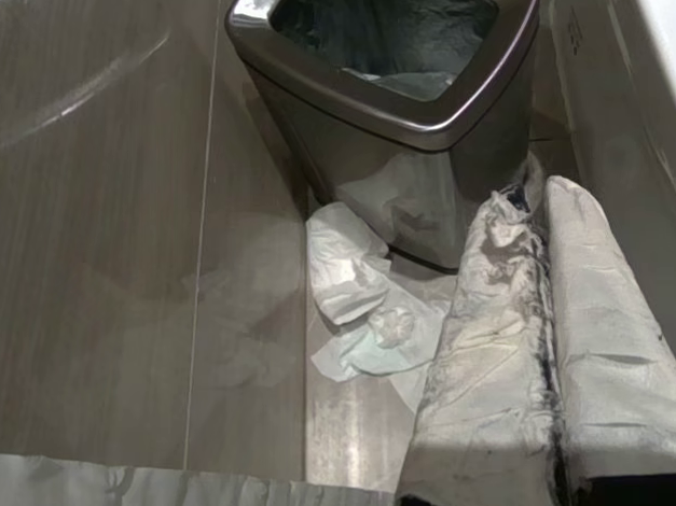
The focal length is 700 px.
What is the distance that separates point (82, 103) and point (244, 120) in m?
0.218

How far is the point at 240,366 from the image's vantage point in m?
0.589

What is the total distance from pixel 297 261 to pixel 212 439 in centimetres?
23.7

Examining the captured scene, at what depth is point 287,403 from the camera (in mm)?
674

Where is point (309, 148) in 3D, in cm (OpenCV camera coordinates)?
(-2.1, -9.2, 63.0)

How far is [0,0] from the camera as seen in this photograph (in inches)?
14.47

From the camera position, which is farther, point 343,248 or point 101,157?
point 343,248

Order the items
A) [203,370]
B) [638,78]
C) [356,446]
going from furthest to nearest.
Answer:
[356,446]
[203,370]
[638,78]

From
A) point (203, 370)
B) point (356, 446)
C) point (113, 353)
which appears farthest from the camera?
point (356, 446)

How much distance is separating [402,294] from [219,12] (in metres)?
0.320

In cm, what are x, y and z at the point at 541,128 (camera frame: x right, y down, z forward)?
(24.6, -15.0, 81.6)

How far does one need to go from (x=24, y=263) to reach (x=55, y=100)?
0.091 m

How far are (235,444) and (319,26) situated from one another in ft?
1.160

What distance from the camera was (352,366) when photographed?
2.378 ft

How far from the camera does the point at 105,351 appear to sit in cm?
42.2

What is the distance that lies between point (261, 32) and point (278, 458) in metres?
0.362

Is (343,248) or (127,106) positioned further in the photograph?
(343,248)

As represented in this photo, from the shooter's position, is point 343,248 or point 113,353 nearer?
point 113,353

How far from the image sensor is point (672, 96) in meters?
0.308

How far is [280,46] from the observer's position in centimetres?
53.8

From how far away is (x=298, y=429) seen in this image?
2.296 feet

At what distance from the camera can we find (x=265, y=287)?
0.649 meters

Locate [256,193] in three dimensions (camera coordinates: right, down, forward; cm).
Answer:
(-6.7, -5.3, 64.2)
